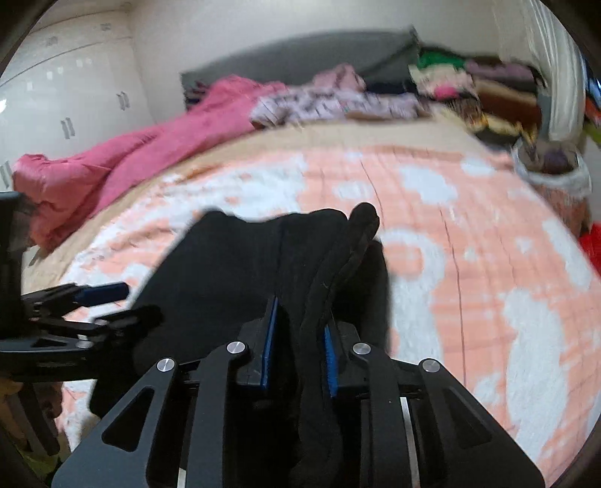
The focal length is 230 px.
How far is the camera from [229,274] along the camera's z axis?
199mm

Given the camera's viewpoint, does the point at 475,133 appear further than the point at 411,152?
Yes

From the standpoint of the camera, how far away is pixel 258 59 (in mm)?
1452

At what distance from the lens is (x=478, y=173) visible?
0.33 metres

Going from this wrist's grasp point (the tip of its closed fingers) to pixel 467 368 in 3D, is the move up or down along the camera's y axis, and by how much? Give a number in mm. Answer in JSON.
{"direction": "down", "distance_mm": 52}

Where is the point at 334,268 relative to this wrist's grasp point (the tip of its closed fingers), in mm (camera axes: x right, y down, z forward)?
(20, -23, 6)

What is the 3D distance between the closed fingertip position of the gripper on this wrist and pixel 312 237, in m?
0.06

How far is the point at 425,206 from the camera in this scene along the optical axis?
27.7 centimetres

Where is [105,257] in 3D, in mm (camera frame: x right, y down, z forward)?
(-364, 21, 320)

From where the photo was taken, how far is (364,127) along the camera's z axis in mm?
650

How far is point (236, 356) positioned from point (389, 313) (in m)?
0.14

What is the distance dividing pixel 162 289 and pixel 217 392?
0.18 m

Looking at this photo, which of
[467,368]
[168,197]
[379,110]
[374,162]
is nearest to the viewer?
[467,368]

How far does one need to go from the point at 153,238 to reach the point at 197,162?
0.45 metres

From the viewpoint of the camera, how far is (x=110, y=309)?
21.8 centimetres

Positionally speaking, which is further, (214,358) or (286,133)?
(286,133)

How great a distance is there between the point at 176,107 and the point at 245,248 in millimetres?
2738

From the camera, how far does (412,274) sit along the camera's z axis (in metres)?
0.20

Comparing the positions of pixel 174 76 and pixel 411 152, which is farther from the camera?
pixel 174 76

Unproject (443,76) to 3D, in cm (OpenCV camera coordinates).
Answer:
(87.9, -103.7, 90.4)

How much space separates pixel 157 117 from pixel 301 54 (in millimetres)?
1903

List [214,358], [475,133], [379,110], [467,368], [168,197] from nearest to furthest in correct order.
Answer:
[214,358] → [467,368] → [168,197] → [379,110] → [475,133]

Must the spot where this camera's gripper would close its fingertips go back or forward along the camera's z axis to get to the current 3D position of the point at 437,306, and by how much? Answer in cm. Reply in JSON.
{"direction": "forward", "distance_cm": 3.6}

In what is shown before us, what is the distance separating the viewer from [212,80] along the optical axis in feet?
5.20

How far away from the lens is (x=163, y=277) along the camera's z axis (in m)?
0.20

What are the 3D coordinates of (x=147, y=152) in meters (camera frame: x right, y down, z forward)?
(-0.624, -0.388, 0.743)

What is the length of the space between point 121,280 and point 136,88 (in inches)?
116.49
